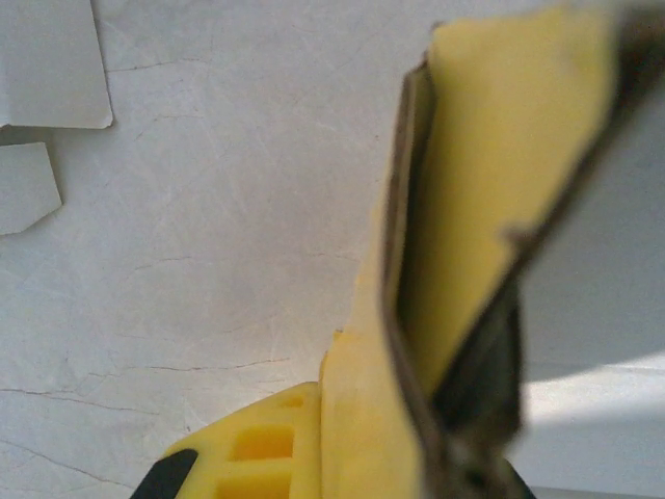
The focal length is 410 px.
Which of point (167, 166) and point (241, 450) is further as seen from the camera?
point (167, 166)

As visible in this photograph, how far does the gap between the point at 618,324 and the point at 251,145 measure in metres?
0.125

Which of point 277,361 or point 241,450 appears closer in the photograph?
point 241,450

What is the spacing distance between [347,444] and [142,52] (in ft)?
0.379

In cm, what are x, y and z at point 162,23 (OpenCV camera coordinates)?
(-4.7, -6.5, 11.5)

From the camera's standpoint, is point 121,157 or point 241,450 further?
point 121,157

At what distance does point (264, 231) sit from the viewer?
0.398ft

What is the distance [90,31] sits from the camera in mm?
113

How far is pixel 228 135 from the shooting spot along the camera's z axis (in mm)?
118

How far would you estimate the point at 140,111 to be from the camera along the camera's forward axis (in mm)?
117

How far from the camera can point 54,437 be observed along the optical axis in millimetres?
127

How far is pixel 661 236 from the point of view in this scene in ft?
0.404

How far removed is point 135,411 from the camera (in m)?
0.127

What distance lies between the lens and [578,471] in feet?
0.429

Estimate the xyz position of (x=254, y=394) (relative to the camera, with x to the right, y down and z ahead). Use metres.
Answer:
(-0.023, 0.045, 0.127)

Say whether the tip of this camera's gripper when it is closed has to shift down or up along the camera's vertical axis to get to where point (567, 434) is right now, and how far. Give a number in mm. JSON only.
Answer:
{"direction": "down", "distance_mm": 24}

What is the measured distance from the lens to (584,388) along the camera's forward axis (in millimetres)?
128

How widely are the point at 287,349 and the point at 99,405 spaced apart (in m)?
0.062

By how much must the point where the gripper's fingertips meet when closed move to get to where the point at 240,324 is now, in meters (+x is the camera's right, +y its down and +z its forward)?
(-0.027, -0.013, 0.032)

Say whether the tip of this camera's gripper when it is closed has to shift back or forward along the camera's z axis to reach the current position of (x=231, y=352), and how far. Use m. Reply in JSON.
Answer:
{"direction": "forward", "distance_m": 0.032}

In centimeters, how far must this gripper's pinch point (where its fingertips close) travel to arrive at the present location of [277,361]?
3.7

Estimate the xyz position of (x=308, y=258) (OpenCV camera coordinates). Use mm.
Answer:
(-6, 2, 122)

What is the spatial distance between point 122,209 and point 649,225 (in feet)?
0.521

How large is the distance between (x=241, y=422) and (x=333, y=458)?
1.8cm

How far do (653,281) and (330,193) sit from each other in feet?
0.338
